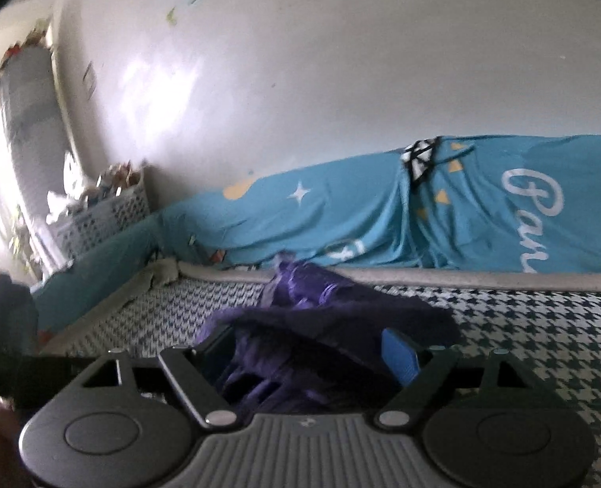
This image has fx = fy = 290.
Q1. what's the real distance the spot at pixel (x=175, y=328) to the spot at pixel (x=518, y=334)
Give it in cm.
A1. Roughly 51.7cm

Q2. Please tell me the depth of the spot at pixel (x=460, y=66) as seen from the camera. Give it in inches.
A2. Roughly 13.1in

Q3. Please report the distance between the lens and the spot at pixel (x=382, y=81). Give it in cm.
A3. Roughly 41.4cm

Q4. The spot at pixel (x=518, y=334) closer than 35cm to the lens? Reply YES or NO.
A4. YES

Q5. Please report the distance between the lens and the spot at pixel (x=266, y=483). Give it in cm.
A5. Roughly 3.6cm

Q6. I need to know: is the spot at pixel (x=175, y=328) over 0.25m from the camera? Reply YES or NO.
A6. YES

